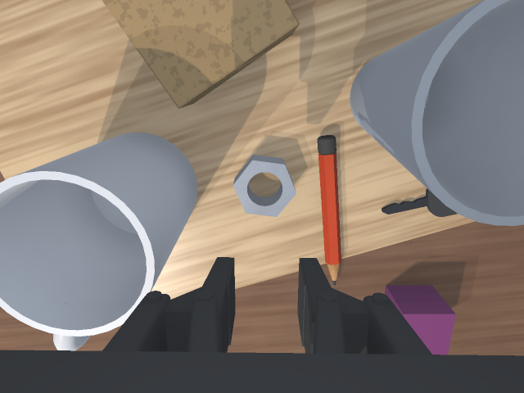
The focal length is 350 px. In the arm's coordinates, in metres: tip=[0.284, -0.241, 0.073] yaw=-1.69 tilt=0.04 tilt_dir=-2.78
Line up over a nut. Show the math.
Nut: pixel (268, 202)
Spot straight below the gripper: (264, 206)
Gap right in the image ≈ 0.002 m
Gap up in the image ≈ 0.007 m
Image right, in the arm's axes = (cos(yaw), sin(yaw)) = (cos(-1.69), sin(-1.69)) = (-0.119, -0.993)
Image up, in the arm's axes = (-sin(yaw), cos(yaw)) = (0.993, -0.119)
Move = gap right * image right + gap up * image up = 0.002 * (-0.119, -0.993) + 0.007 * (0.993, -0.119) = (0.007, -0.003) m
New position = tip + move = (0.284, -0.241) + (0.007, -0.003) = (0.291, -0.244) m
Length of the move = sqrt(0.007^2 + (-0.003)^2) = 0.008 m
Lined up already (within 0.02 m)? 0.008 < 0.02, so yes
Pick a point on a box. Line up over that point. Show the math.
Box: pixel (201, 38)
Spot straight below the gripper: (264, 206)
Gap right in the image ≈ -0.028 m
Gap up in the image ≈ 0.094 m
Image right, in the arm's axes = (cos(yaw), sin(yaw)) = (cos(-1.69), sin(-1.69)) = (-0.119, -0.993)
Image up, in the arm's axes = (-sin(yaw), cos(yaw)) = (0.993, -0.119)
Move = gap right * image right + gap up * image up = -0.028 * (-0.119, -0.993) + 0.094 * (0.993, -0.119) = (0.097, 0.017) m
New position = tip + move = (0.284, -0.241) + (0.097, 0.017) = (0.381, -0.224) m
Length of the move = sqrt(0.097^2 + 0.017^2) = 0.098 m
Lined up already (within 0.02 m)? 0.098 >= 0.02, so no
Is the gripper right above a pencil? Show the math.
Pencil: pixel (330, 203)
Spot straight below the gripper: (264, 206)
Gap right in the image ≈ 0.040 m
Gap up in the image ≈ 0.006 m
Image right, in the arm's axes = (cos(yaw), sin(yaw)) = (cos(-1.69), sin(-1.69)) = (-0.119, -0.993)
Image up, in the arm's axes = (-sin(yaw), cos(yaw)) = (0.993, -0.119)
Move = gap right * image right + gap up * image up = 0.040 * (-0.119, -0.993) + 0.006 * (0.993, -0.119) = (0.001, -0.040) m
New position = tip + move = (0.284, -0.241) + (0.001, -0.040) = (0.285, -0.281) m
Length of the move = sqrt(0.001^2 + (-0.040)^2) = 0.040 m
Lined up (within 0.02 m)? 0.040 >= 0.02, so no
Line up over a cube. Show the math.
Cube: pixel (425, 314)
Spot straight below the gripper: (264, 206)
Gap right in the image ≈ 0.096 m
Gap up in the image ≈ -0.057 m
Image right, in the arm's axes = (cos(yaw), sin(yaw)) = (cos(-1.69), sin(-1.69)) = (-0.119, -0.993)
Image up, in the arm's axes = (-sin(yaw), cos(yaw)) = (0.993, -0.119)
Move = gap right * image right + gap up * image up = 0.096 * (-0.119, -0.993) + (-0.057) * (0.993, -0.119) = (-0.068, -0.089) m
New position = tip + move = (0.284, -0.241) + (-0.068, -0.089) = (0.216, -0.330) m
Length of the move = sqrt((-0.068)^2 + (-0.089)^2) = 0.112 m
Lined up already (within 0.02 m)? 0.112 >= 0.02, so no
